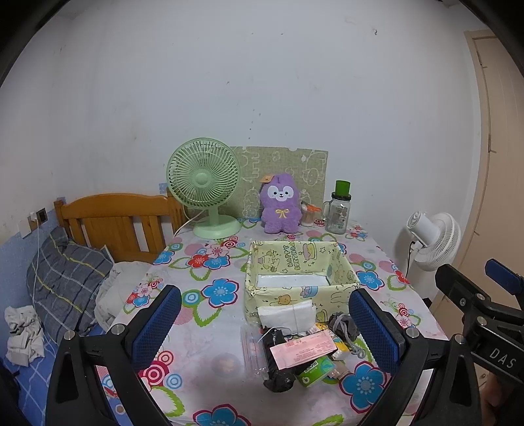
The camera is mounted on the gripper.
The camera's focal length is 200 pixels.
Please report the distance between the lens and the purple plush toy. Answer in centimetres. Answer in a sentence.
The camera is 68.4 cm from the purple plush toy.

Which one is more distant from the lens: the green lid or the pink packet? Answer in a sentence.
The green lid is deeper.

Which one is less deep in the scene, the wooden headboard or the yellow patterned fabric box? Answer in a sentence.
I'd say the yellow patterned fabric box.

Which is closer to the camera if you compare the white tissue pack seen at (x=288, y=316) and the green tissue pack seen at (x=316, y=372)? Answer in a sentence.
The nearer one is the green tissue pack.

